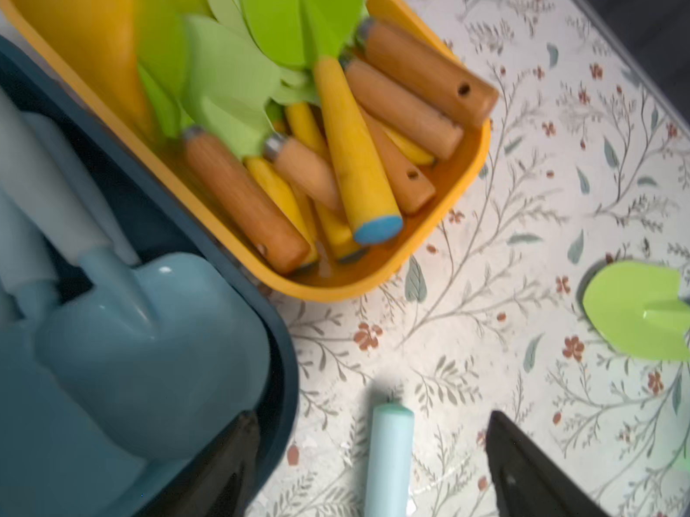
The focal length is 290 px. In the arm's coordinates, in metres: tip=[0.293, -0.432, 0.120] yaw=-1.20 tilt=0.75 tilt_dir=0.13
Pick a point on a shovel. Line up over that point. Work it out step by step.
Shovel: pixel (635, 311)
Where the gripper would land: (336, 382)
Error right in the image ≈ 0.242 m
Error up in the image ≈ 0.045 m
Image right, in the arm's axes = (cos(yaw), sin(yaw)) = (cos(-1.20), sin(-1.20)) = (0.362, -0.932)
Image up, in the arm's axes = (-sin(yaw), cos(yaw)) = (0.932, 0.362)
Move = error right × image right + error up × image up = 0.242 × (0.362, -0.932) + 0.045 × (0.932, 0.362) = (0.130, -0.209) m
Target = tip + move = (0.293, -0.432) + (0.130, -0.209) = (0.423, -0.641) m
Length of the move = √(0.130² + (-0.209)²) = 0.246 m
Lined up before the move (within 0.02 m)? 0.246 ≥ 0.02, so no
